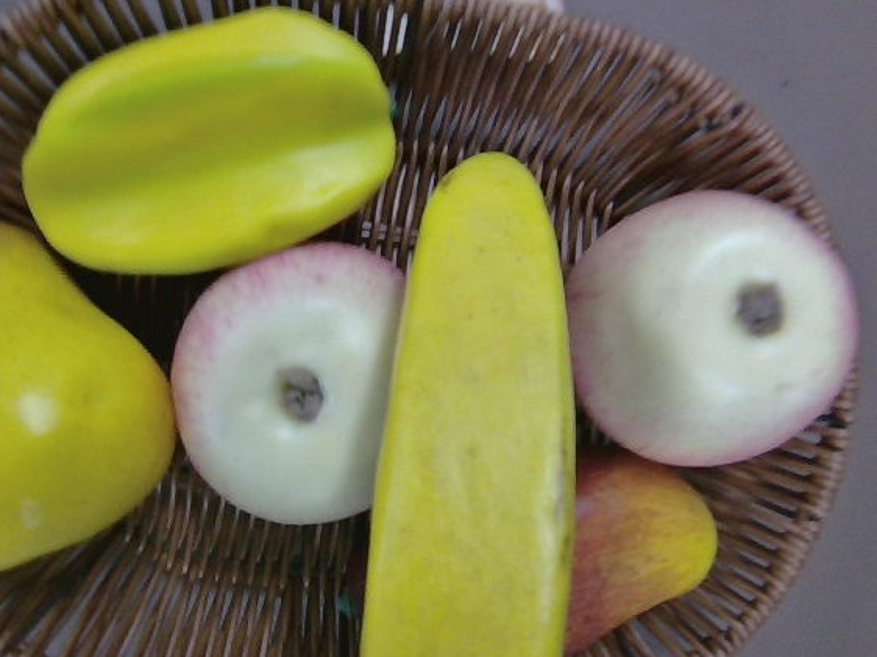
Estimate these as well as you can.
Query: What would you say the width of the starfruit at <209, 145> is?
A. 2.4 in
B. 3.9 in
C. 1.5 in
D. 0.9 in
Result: A
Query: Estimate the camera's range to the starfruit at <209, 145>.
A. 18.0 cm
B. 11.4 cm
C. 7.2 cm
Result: A
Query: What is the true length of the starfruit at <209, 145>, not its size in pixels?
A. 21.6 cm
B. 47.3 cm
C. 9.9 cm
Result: C
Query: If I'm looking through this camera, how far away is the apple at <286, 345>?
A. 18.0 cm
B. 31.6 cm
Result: A
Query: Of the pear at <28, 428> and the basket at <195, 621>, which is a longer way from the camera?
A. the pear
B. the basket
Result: B
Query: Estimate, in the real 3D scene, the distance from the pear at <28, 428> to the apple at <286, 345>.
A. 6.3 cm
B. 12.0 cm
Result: A
